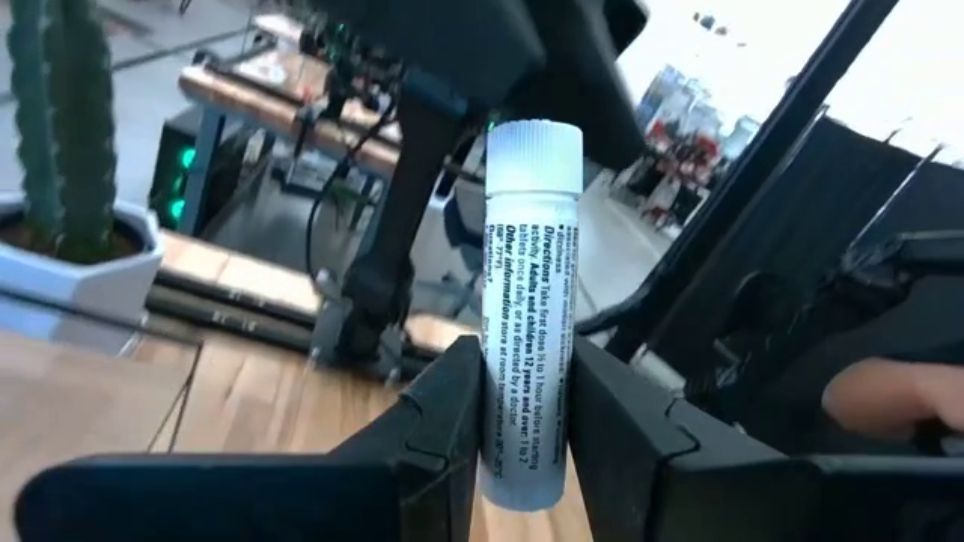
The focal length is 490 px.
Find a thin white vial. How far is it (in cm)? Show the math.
Pixel: (524, 307)
Edges: (525, 509), (535, 121)
Apparent size = √((535 - 525)² + (509 - 121)²) = 388 px
True size ≈ 7.3 cm
Depth = focal length · true size / apparent size = 490 · 7.3 / 388 = 9.2 cm
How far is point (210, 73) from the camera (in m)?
1.518
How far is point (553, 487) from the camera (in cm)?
9.5
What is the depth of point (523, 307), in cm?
9.0
